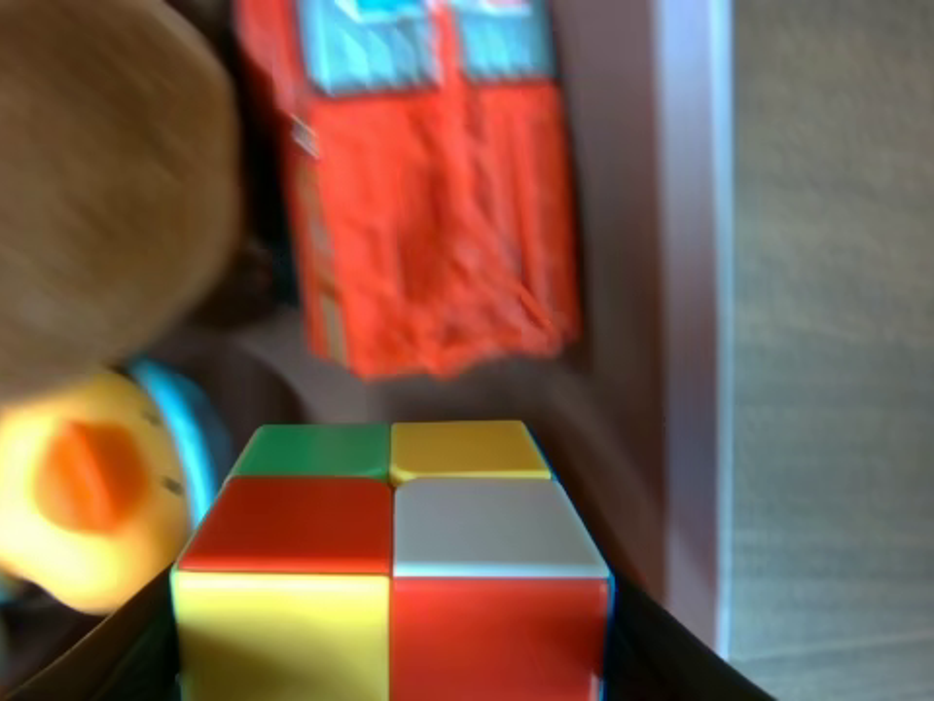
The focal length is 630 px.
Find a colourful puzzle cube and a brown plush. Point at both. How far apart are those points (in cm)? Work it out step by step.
Colourful puzzle cube: at (368, 590), depth ≈ 7.3 cm
Brown plush: at (10, 197), depth ≈ 11.3 cm
Difference across the image ≈ 8.7 cm
Depth difference = 11.3 − 7.3 = 4.0 cm
Total distance = √(difference across the image² + depth difference²) = √(8.7² + 4.0²) = 9.6 cm
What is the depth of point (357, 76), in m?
0.10
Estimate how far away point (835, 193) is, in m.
0.22
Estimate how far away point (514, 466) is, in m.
0.10
